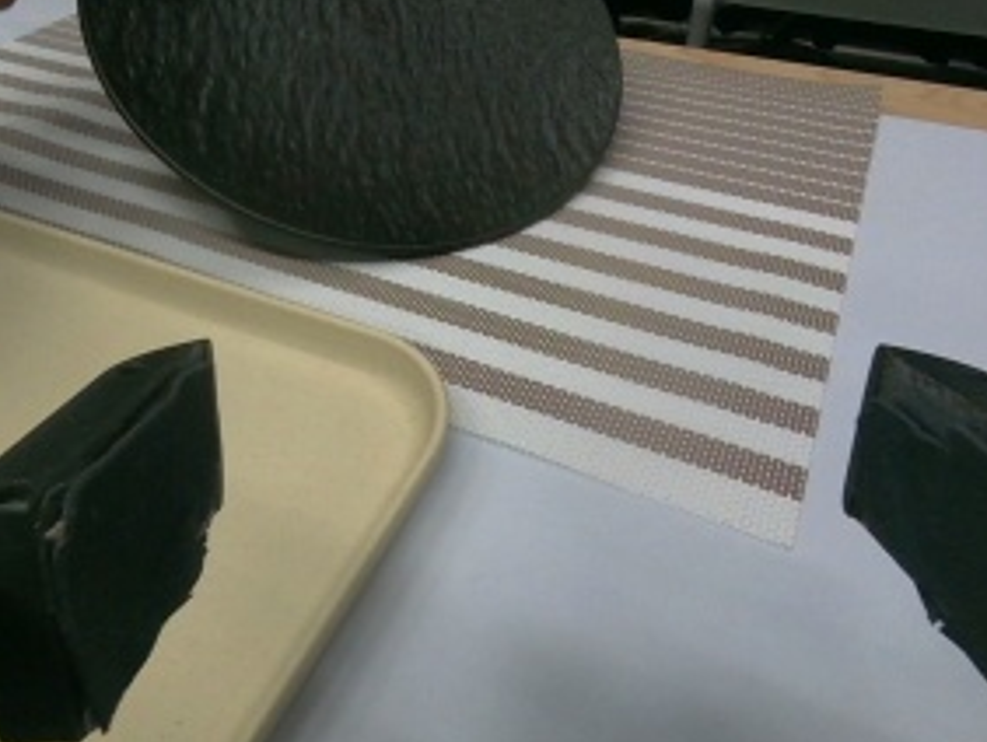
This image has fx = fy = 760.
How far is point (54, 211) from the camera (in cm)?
29.1
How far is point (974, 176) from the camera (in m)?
0.30
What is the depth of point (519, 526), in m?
0.18
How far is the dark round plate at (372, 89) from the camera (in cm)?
29.2
